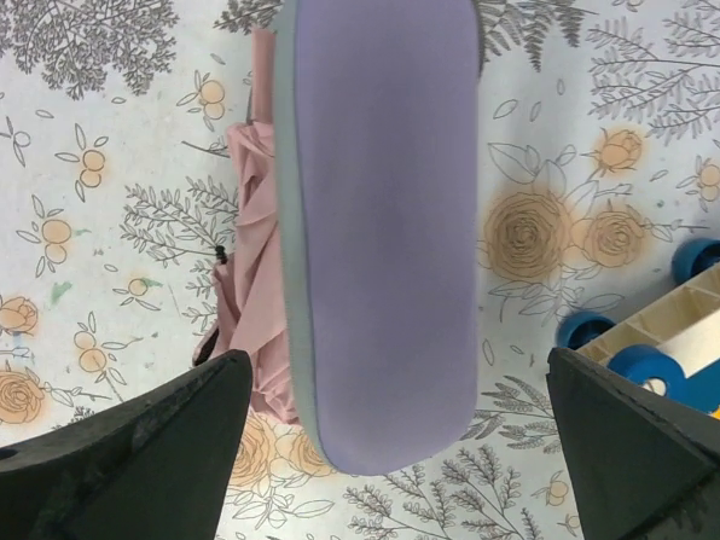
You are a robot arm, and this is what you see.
(1) If the camera image is displayed rotated a half-turn, which side, right or left, would the toy car @ [718, 320] be on relative to the sleeve @ [379, 230]?
Solution: left
(2) If you rotated the image a full 360 degrees, which side of the sleeve @ [379, 230] would the toy car @ [718, 320] be on, left or right?
Solution: right
